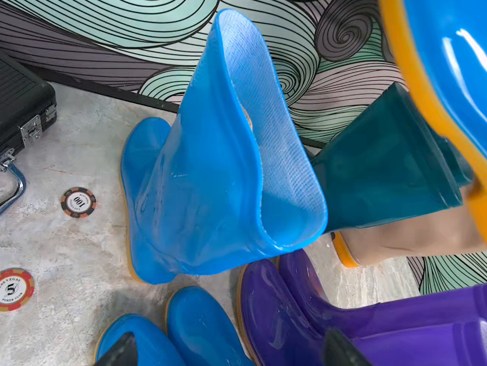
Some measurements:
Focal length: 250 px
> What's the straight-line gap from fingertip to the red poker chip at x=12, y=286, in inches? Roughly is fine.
12 inches
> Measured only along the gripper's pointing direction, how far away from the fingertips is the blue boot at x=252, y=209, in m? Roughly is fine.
0.05 meters
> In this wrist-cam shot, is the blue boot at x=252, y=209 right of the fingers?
yes
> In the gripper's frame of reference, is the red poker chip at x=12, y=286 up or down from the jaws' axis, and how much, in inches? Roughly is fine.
4 inches down
